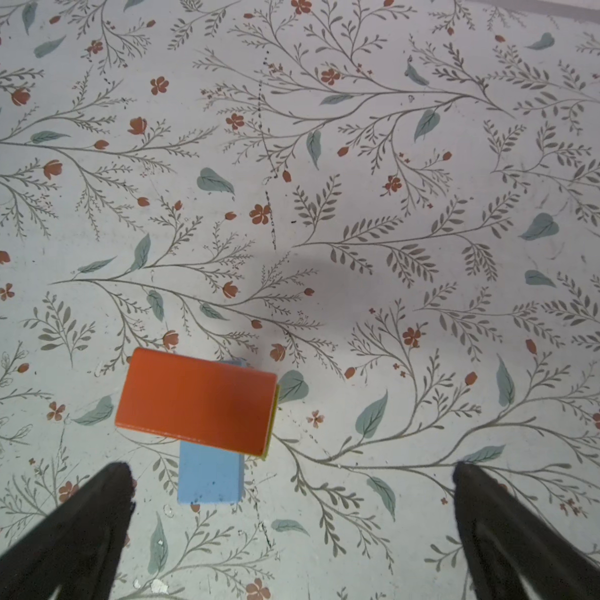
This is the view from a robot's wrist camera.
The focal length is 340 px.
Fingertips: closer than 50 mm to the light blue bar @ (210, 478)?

Nope.

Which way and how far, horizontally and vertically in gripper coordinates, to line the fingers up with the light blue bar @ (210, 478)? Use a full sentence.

The in-plane displacement from the gripper axis to the light blue bar @ (210, 478) amounts to 37 mm to the left and 55 mm down.

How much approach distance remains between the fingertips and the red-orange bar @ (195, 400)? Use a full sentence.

Depth-wise, along the approach, the red-orange bar @ (195, 400) lies in front of the fingers by 40 mm.

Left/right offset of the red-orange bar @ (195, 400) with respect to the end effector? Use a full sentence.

I need to move sideways to line up with the red-orange bar @ (195, 400), and the move is 37 mm to the left.

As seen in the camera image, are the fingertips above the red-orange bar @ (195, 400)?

Nope.

